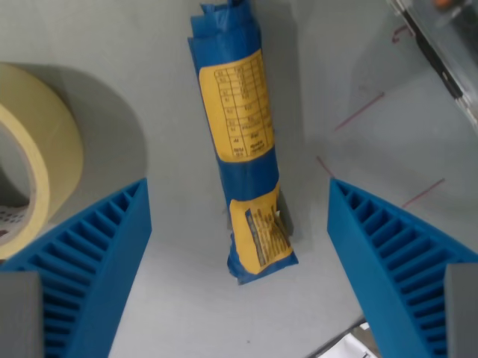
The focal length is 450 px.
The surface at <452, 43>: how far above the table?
0.7 inches.
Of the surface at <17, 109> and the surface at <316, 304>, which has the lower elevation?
The surface at <316, 304>.
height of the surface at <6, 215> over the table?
0.7 inches.
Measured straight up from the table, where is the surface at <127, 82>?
0.0 inches.
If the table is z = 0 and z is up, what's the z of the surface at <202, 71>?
1.0 inches.
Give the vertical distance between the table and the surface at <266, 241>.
1.3 inches.
